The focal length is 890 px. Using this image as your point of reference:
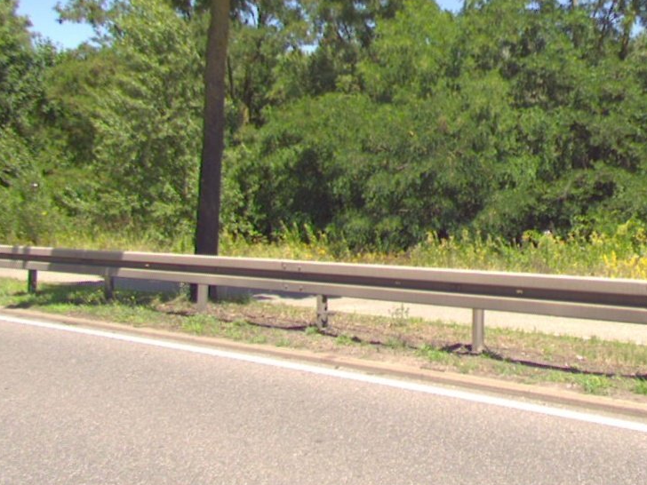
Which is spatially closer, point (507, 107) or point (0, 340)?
point (0, 340)

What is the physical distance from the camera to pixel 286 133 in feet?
90.7

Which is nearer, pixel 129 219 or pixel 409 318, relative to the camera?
pixel 409 318

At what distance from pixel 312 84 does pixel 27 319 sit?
24.0 metres

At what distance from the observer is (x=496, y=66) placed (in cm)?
2247

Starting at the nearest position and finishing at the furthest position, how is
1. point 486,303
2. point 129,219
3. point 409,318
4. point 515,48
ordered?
point 486,303, point 409,318, point 515,48, point 129,219

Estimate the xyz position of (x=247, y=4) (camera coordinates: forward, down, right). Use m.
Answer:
(13.06, -3.39, -1.08)

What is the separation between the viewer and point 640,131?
1956cm

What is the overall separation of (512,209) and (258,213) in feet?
36.3

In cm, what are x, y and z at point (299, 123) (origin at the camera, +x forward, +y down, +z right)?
(2506, -324, -63)

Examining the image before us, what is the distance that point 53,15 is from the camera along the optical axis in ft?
102

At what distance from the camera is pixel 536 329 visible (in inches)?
371

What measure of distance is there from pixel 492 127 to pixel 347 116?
3375 millimetres

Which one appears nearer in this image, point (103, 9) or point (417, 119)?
point (417, 119)

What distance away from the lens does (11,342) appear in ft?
31.6

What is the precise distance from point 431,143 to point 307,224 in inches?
341

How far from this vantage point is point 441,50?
2213 cm

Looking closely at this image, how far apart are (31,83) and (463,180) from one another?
32958mm

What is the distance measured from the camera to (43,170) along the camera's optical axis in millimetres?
31853

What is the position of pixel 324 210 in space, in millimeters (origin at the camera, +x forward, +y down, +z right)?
(27743, -975, 102)

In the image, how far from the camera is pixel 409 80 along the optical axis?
2249 cm

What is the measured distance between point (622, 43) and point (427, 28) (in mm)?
5295

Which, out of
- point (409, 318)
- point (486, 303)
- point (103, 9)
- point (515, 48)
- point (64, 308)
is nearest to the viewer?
point (486, 303)
